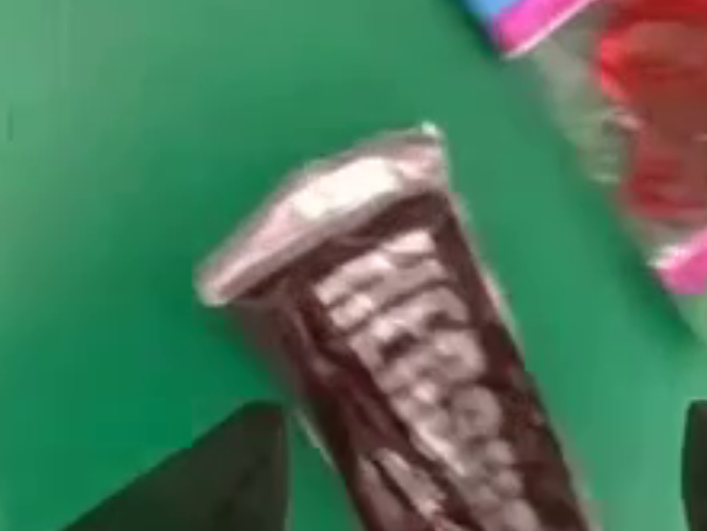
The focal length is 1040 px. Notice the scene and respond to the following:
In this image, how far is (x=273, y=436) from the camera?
3.76 inches

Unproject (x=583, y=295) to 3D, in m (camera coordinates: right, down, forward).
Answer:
(0.028, 0.004, 0.127)

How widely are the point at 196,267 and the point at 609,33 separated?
54 mm

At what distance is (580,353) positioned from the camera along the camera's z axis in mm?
128

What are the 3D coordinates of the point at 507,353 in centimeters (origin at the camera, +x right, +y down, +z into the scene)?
(1.7, 1.0, 11.5)

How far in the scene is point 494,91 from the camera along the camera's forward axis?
12.3 centimetres

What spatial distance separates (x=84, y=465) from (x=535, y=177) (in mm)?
63

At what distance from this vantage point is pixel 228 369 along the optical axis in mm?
121

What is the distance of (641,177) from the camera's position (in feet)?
0.397

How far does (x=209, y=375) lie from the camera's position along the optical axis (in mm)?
120

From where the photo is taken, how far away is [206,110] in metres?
0.118

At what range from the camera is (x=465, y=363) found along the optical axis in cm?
11.3

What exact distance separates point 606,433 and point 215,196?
5.6 centimetres

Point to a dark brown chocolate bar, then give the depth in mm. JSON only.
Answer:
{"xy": [443, 449], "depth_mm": 112}
